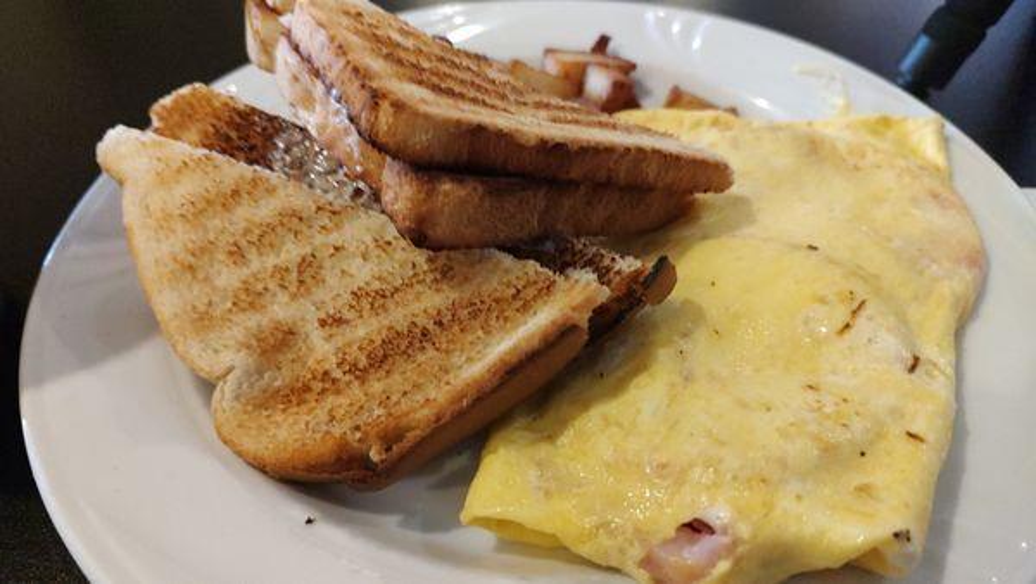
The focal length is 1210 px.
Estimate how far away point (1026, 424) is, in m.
0.269
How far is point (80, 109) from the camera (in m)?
0.393
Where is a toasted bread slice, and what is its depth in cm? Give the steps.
Position in the image: (332, 177)
Endpoints: (156, 104), (663, 296)
Size in pixels = √((663 - 156)² + (296 - 104)²) = 542 px
Actual size ≈ 14.0 cm
Depth = focal length × actual size / size in pixels = 1210 × 14.0 / 542 = 31.3 cm
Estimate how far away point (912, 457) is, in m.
0.249
